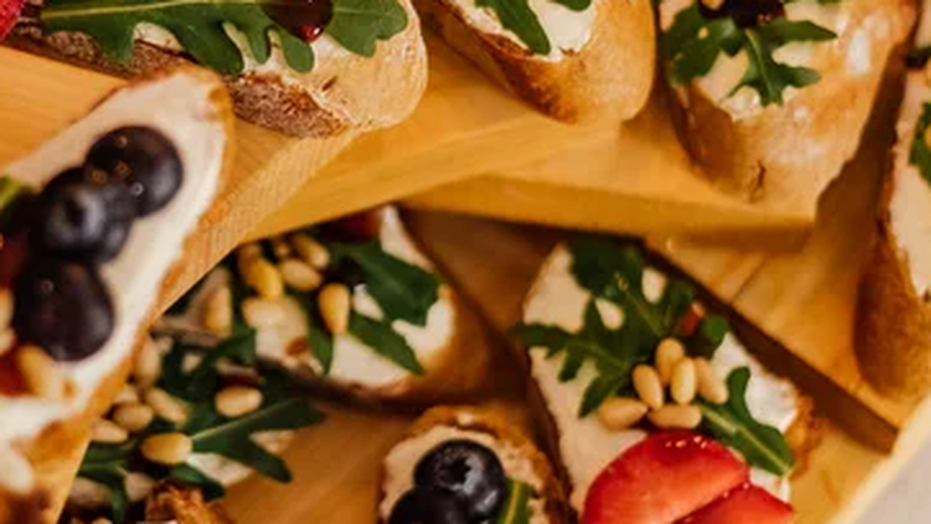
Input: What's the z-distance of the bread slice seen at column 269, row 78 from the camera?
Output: Looks like 0.387 m.
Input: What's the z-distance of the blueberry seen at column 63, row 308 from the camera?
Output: Looks like 0.329 m.
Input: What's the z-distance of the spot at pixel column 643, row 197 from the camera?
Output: Looks like 0.446 m.
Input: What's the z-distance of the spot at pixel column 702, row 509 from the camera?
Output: Looks like 0.430 m.
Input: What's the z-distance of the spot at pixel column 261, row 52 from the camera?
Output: Looks like 0.382 m.
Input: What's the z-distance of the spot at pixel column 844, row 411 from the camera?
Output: Looks like 0.460 m.
